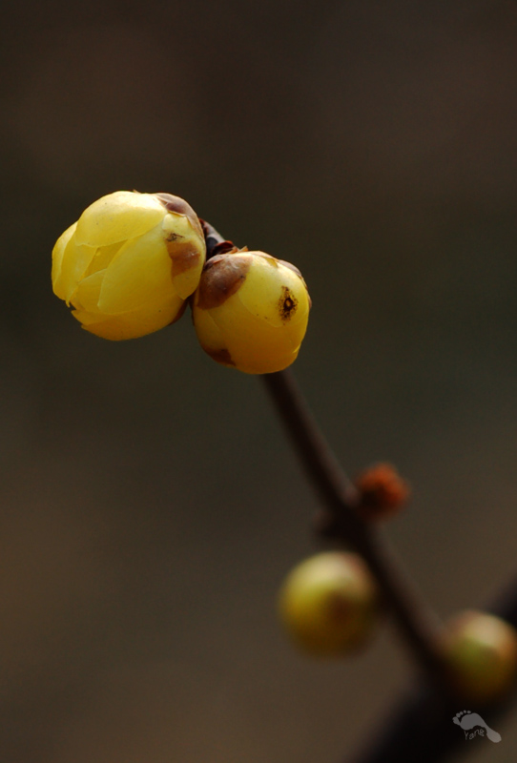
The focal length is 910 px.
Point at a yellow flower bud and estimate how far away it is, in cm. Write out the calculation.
Pixel: (130, 263)
Endpoints: (72, 311), (193, 210)
Size in the image = √((193 - 72)² + (311 - 210)²) = 158 px
Real size ≈ 1.2 cm
Depth = focal length × real size / size in the image = 910 × 1.2 / 158 = 6.9 cm
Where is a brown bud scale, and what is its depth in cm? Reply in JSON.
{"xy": [221, 279], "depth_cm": 7.0}
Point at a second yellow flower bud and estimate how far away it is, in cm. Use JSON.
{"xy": [251, 311], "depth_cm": 7.0}
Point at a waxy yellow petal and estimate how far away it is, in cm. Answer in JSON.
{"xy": [137, 275], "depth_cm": 7.0}
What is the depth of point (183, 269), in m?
0.070
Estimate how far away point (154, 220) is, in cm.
7.1
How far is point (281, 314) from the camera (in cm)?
7.0
